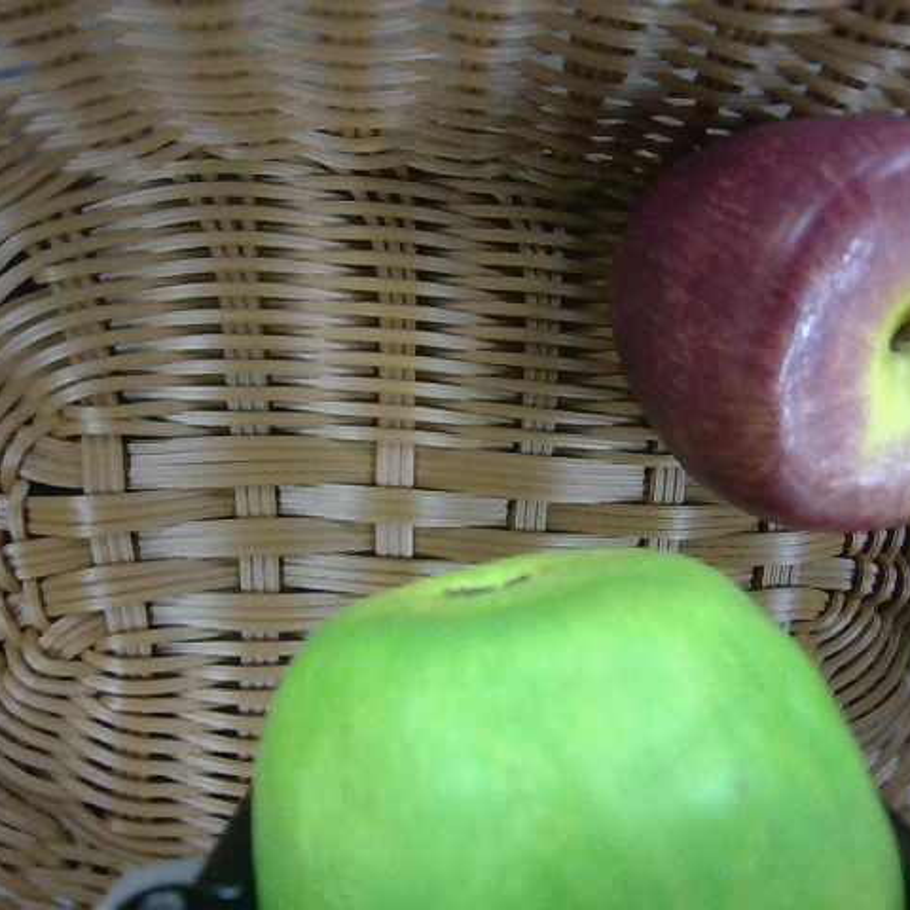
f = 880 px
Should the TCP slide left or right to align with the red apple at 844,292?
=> right
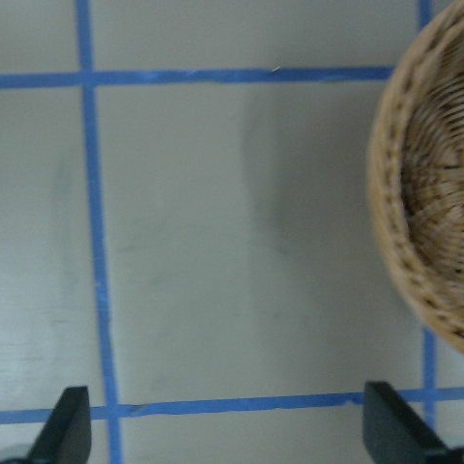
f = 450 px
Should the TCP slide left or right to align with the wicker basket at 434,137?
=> right
